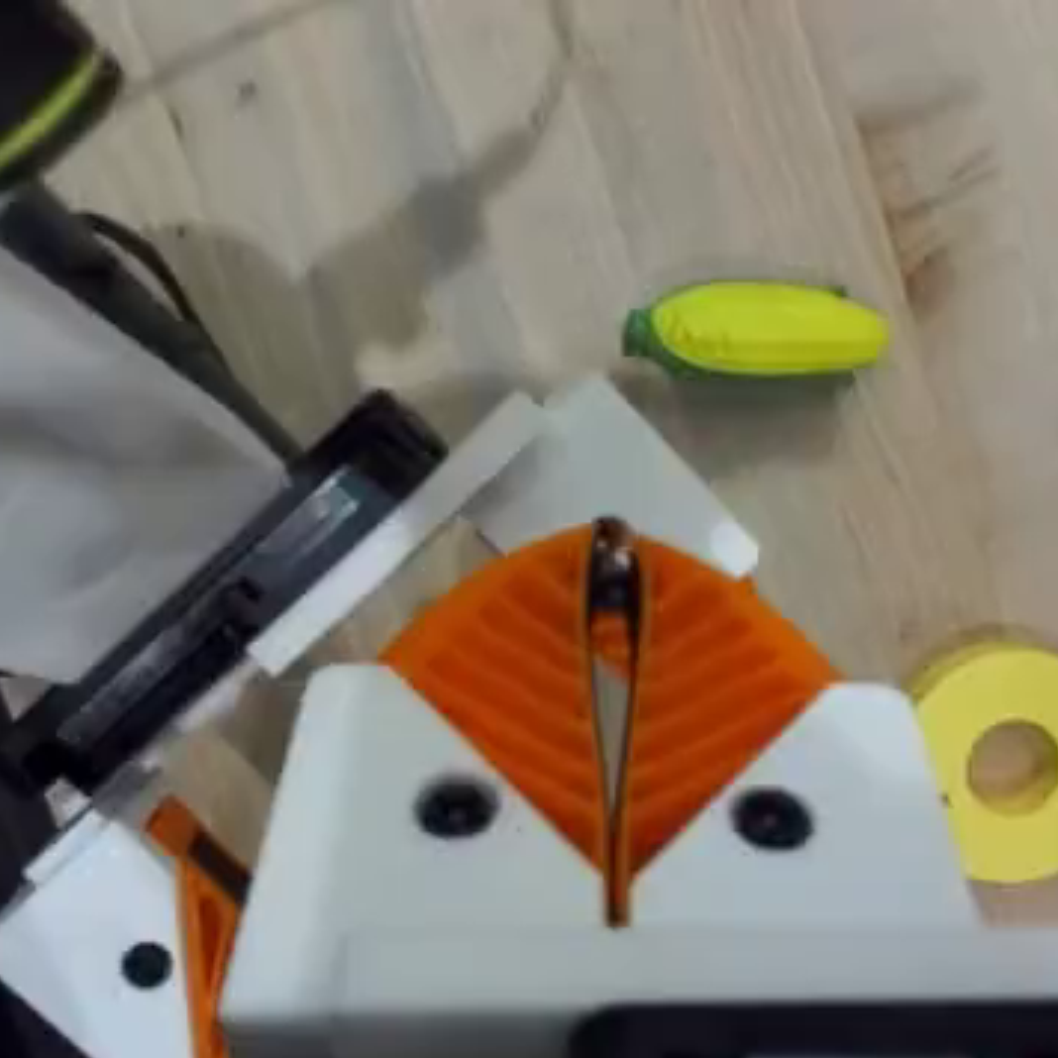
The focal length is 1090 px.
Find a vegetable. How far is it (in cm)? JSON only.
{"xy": [762, 328], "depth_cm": 36.1}
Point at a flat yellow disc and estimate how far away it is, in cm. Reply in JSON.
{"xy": [1014, 756], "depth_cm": 41.2}
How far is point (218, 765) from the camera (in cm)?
40.2
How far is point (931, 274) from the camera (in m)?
0.39
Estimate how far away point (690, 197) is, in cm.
38.6
